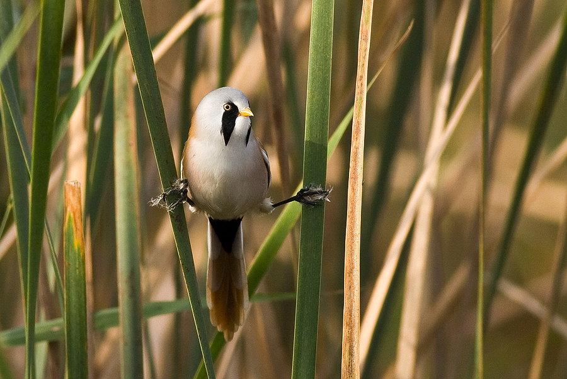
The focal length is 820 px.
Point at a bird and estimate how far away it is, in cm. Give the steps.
Pixel: (226, 195)
Edge pixels: (222, 87), (228, 340)
Size in the image = sqrt((228 - 222)**2 + (340 - 87)**2) = 253 px
True size ~ 14.5 cm
Depth = focal length * true size / size in the image = 820 * 14.5 / 253 = 47.0 cm
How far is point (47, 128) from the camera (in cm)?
35.4
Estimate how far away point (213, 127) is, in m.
0.453
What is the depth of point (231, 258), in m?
0.510
